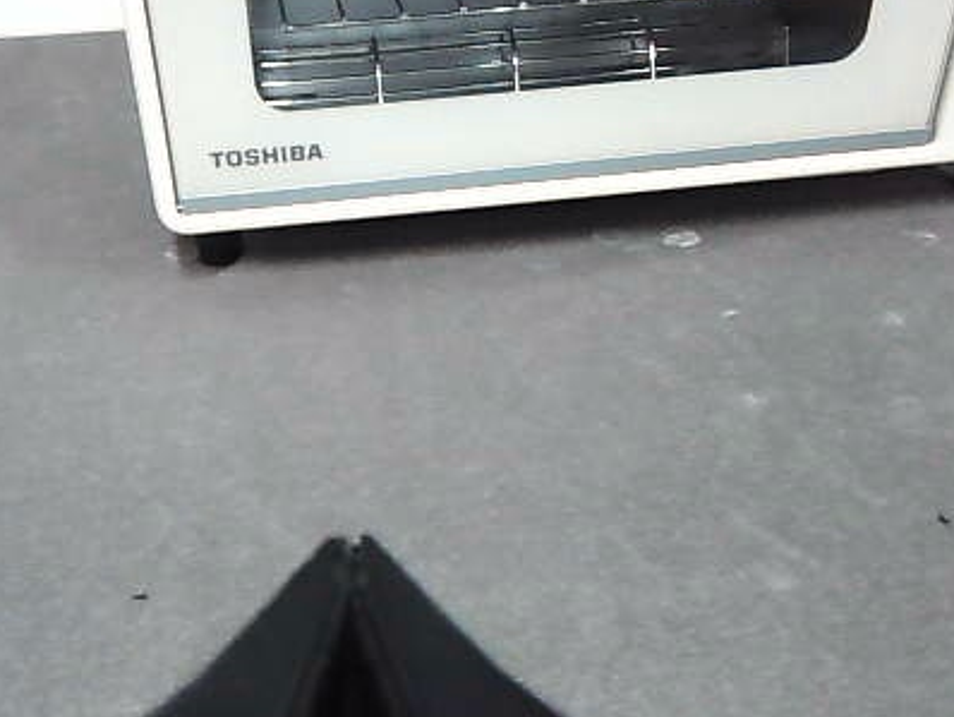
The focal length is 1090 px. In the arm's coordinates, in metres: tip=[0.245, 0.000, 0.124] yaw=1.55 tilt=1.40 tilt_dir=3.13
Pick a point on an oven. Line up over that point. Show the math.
Oven: at (770, 27)
Where the gripper would land: below the picture
Offset right in the picture ≈ 0.152 m
Offset up in the picture ≈ 0.311 m
Picture right, in the arm's axes = (cos(yaw), sin(yaw)) = (cos(1.55), sin(1.55)) = (0.021, 1.000)
Picture up, in the arm's axes = (-sin(yaw), cos(yaw)) = (-1.000, 0.021)
Move = offset right × picture right + offset up × picture up = 0.152 × (0.021, 1.000) + 0.311 × (-1.000, 0.021) = (-0.308, 0.159) m
New position = tip + move = (0.245, 0.000) + (-0.308, 0.159) = (-0.063, 0.159) m
Distance to move = √((-0.308)² + 0.159²) = 0.347 m
Lined up before moving (within 0.02 m)? 0.347 ≥ 0.02, so no
